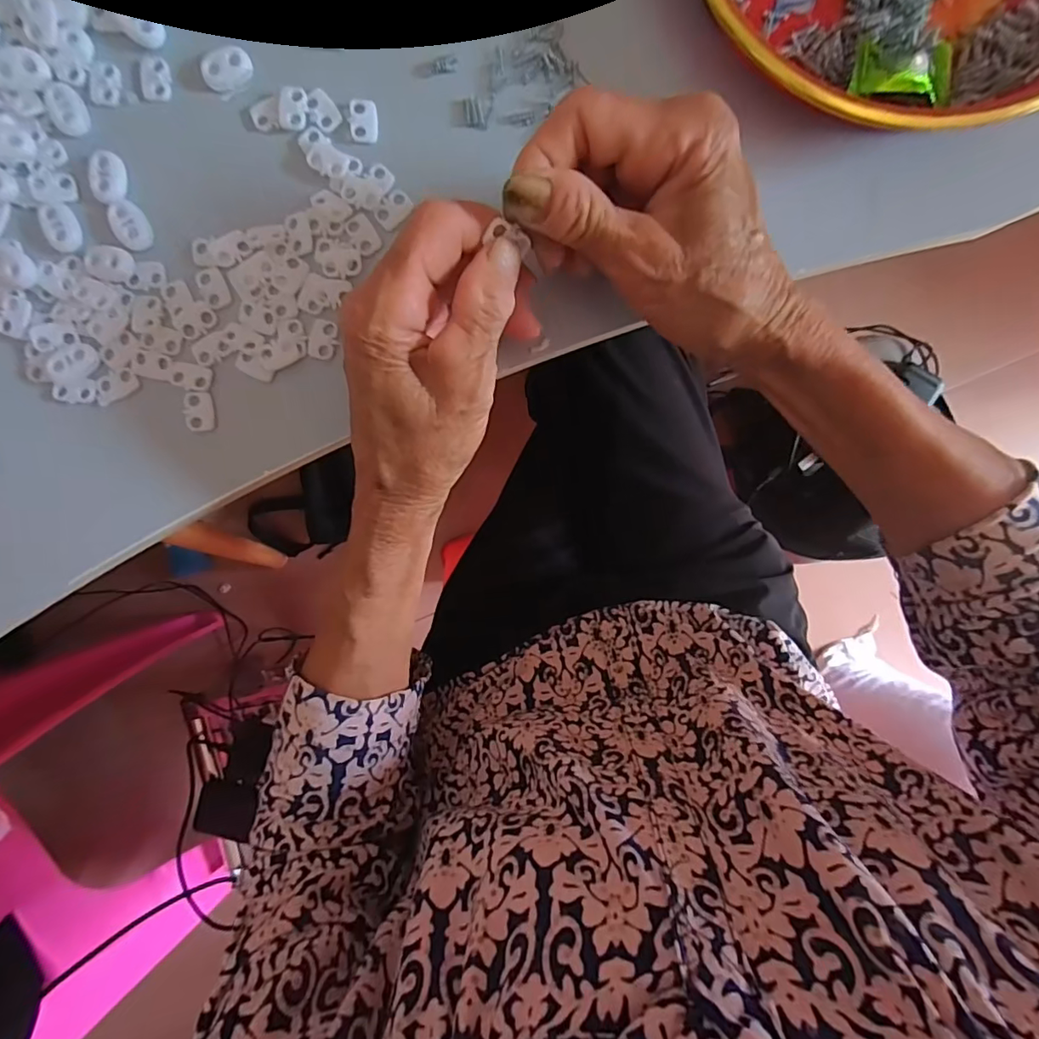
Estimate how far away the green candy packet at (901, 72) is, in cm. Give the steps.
Edges: (853, 63), (950, 76)
Actual span ≈ 4.2 cm
Apparent span = √((950 − 853)² + (76 − 63)²) = 98 px
Focal length ≈ 520 px
Depth = focal length × actual span / apparent span = 520 × 4.2 / 98 = 22.3 cm
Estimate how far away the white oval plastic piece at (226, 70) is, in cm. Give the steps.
Edges: (199, 69), (253, 69)
Actual span ≈ 2.4 cm
Apparent span = 253 − 199 = 54 px
Depth = focal length × actual span / apparent span = 520 × 2.4 / 54 = 23.1 cm
